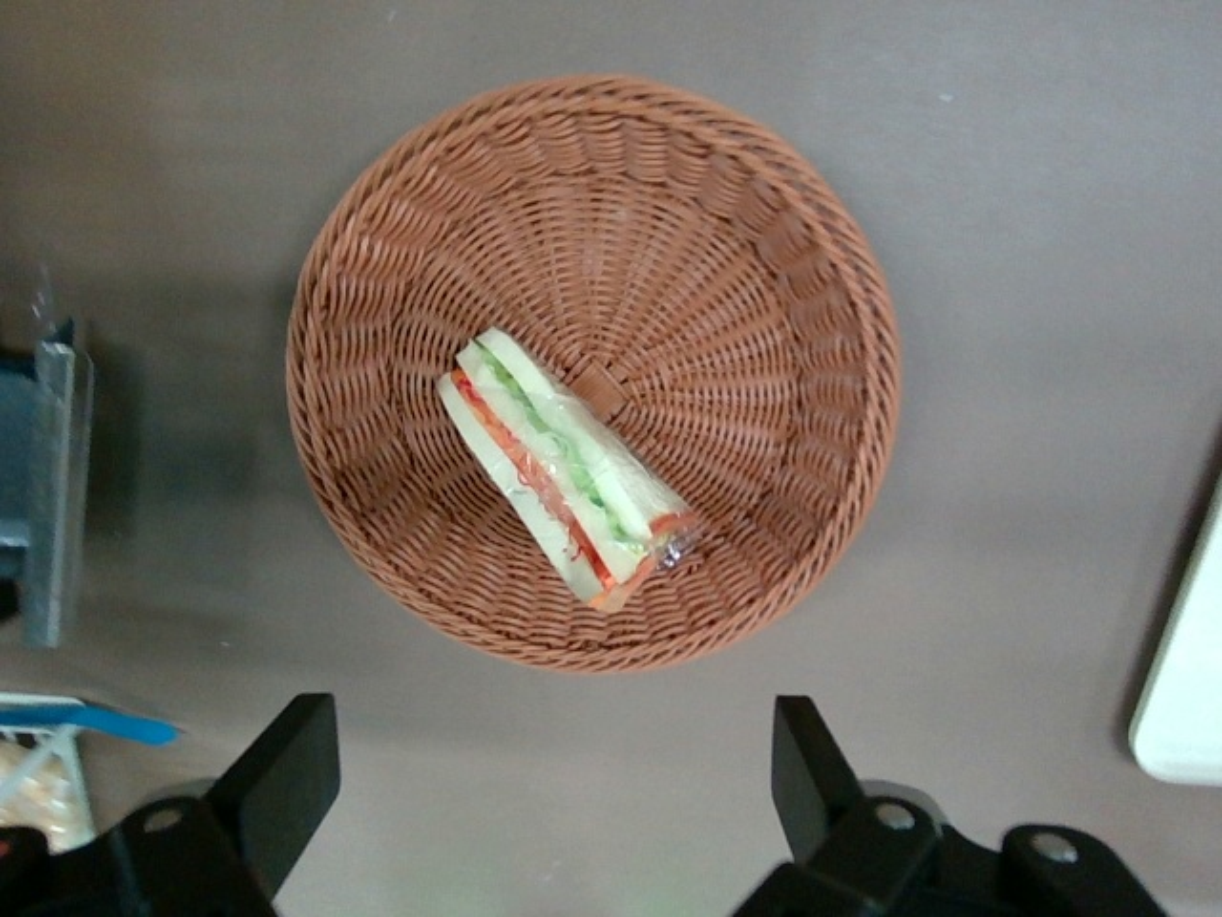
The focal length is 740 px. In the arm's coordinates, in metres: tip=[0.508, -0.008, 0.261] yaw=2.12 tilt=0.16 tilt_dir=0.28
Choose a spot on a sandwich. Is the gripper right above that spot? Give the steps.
Sandwich: pixel (566, 469)
Where the gripper would land: (601, 467)
Error right in the picture: about -0.016 m
Error up in the picture: about -0.001 m
Picture right, in the arm's axes = (cos(yaw), sin(yaw)) = (cos(2.12), sin(2.12)) = (-0.522, 0.853)
Picture up, in the arm's axes = (-sin(yaw), cos(yaw)) = (-0.853, -0.522)
Move = error right * picture right + error up * picture up = -0.016 * (-0.522, 0.853) + (-0.001) * (-0.853, -0.522) = (0.009, -0.013) m
New position = tip + move = (0.508, -0.008) + (0.009, -0.013) = (0.517, -0.021) m
Distance to move = sqrt(0.009^2 + (-0.013)^2) = 0.016 m
Lined up (within 0.02 m)? 0.016 < 0.02, so yes
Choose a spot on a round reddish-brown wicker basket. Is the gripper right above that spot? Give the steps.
Round reddish-brown wicker basket: pixel (764, 249)
Where the gripper would land: (601, 467)
Error right in the picture: about 0.077 m
Error up in the picture: about 0.088 m
Picture right, in the arm's axes = (cos(yaw), sin(yaw)) = (cos(2.12), sin(2.12)) = (-0.522, 0.853)
Picture up, in the arm's axes = (-sin(yaw), cos(yaw)) = (-0.853, -0.522)
Move = error right * picture right + error up * picture up = 0.077 * (-0.522, 0.853) + 0.088 * (-0.853, -0.522) = (-0.115, 0.020) m
New position = tip + move = (0.508, -0.008) + (-0.115, 0.020) = (0.393, 0.012) m
Distance to move = sqrt((-0.115)^2 + 0.020^2) = 0.117 m
Lined up (within 0.02 m)? 0.117 >= 0.02, so no
